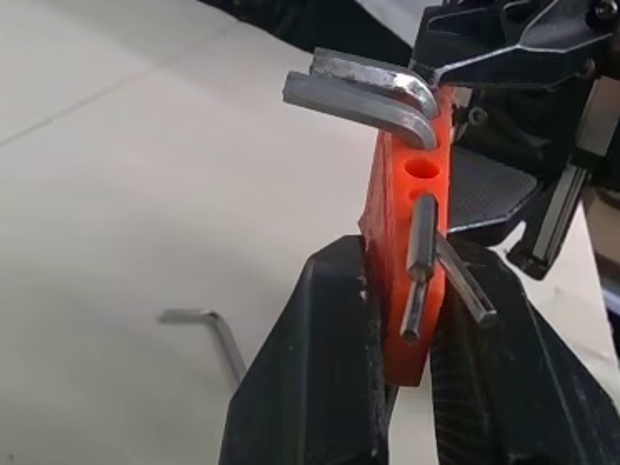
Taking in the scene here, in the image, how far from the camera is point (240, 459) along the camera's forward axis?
63 mm

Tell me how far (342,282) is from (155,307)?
0.240 meters

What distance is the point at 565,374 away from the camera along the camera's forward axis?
67 mm

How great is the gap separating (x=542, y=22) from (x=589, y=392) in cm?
10.5

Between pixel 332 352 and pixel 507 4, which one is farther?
pixel 507 4

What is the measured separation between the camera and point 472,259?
8.2cm

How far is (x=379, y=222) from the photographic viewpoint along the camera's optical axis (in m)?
0.087

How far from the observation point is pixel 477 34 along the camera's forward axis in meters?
0.146

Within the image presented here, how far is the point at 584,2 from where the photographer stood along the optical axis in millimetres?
154

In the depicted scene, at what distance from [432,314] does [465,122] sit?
0.112m

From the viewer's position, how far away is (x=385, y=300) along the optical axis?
81 millimetres

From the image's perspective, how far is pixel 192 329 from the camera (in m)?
0.301

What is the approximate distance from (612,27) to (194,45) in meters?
0.510

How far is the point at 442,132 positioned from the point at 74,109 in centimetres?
39.0

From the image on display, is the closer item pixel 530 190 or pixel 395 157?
pixel 395 157

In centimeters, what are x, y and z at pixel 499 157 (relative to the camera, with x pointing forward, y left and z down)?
(17.6, -5.1, -2.0)

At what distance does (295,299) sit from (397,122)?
2.7cm

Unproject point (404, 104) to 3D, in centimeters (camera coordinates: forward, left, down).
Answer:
(8.5, -1.2, -1.7)

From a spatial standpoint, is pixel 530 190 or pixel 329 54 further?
pixel 530 190

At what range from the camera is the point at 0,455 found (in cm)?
22.3

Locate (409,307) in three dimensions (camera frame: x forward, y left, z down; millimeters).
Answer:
(77, -12, 9)
